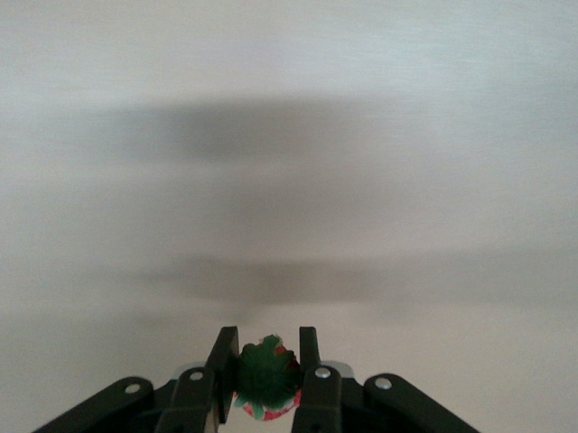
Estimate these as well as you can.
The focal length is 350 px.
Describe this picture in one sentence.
A black two-fingered gripper holds a small red and green object that looks like a strawberry, in front of a plain, pale, shiny surface with blurry grey shadows or reflections.
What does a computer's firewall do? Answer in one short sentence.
It filters network traffic to block unwanted connections.
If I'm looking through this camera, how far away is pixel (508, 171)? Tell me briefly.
About 0.191 metres.
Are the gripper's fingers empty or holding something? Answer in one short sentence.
They are holding something.
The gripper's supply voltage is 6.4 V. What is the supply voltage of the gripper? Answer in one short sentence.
The gripper's supply voltage is 6.4 V.
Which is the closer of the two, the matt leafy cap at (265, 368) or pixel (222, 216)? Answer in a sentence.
The matt leafy cap at (265, 368) is nearer.
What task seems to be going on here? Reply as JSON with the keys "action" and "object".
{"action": "picking up or moving", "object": "strawberry-like item"}
